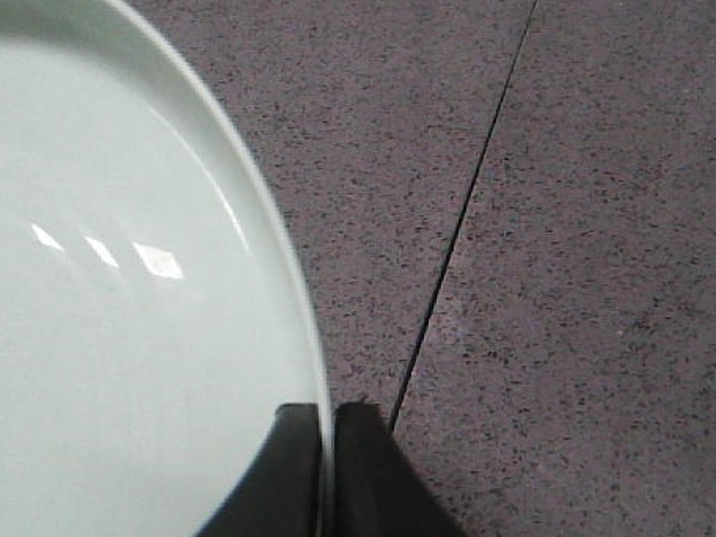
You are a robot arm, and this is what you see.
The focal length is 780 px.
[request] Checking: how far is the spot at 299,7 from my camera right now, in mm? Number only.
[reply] 512
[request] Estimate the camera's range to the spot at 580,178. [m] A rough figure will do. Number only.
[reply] 0.40
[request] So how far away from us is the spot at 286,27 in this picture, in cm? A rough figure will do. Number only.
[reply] 50
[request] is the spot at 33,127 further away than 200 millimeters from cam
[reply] No.
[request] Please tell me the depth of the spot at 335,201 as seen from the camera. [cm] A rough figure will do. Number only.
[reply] 39
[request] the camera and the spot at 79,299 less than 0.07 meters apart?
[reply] No.
